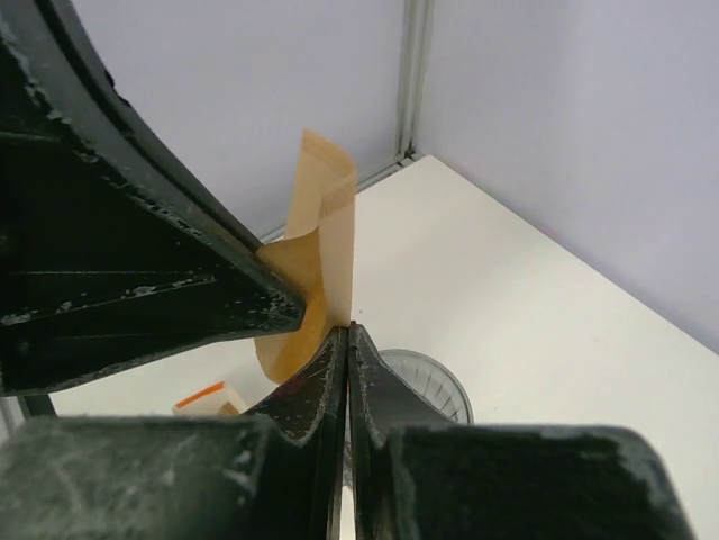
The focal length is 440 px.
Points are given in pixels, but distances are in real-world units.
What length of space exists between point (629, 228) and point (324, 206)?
60.8cm

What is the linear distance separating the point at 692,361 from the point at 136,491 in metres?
0.712

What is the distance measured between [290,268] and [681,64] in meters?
0.535

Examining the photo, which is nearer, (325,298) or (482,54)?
(325,298)

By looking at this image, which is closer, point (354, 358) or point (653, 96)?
point (354, 358)

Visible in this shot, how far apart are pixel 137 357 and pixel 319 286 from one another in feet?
0.179

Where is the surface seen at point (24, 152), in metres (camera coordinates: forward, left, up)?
(0.080, 0.062, 0.022)

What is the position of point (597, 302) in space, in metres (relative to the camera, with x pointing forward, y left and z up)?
(0.629, -0.342, -0.041)

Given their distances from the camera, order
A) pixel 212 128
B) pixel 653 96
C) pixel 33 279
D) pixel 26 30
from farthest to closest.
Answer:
pixel 212 128
pixel 653 96
pixel 33 279
pixel 26 30

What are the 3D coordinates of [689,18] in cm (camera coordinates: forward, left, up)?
(43.6, -33.0, 25.5)

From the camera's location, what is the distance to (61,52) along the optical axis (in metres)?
0.080

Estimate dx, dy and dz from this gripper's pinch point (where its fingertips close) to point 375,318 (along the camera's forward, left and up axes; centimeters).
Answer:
(46.1, -2.6, -4.2)

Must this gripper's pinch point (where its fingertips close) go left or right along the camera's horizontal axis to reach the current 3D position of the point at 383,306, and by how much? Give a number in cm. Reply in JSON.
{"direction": "right", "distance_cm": 3.8}

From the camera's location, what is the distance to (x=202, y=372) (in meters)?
0.559

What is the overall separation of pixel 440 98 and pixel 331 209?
0.697 meters

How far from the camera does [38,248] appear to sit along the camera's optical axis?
0.312 ft

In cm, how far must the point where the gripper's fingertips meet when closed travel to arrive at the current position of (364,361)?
4.3

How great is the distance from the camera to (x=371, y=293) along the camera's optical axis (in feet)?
2.090

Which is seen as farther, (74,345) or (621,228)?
(621,228)

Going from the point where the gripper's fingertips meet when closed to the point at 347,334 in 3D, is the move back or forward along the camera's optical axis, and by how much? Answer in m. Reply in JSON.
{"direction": "back", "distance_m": 0.018}

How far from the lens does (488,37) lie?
0.619m

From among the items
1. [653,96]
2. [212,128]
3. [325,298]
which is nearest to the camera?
[325,298]

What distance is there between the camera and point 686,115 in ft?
1.569

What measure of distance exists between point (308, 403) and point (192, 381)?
1.716 ft

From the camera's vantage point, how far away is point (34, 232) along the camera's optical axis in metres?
0.092

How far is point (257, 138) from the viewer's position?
64.7 cm

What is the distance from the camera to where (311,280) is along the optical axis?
0.136 meters
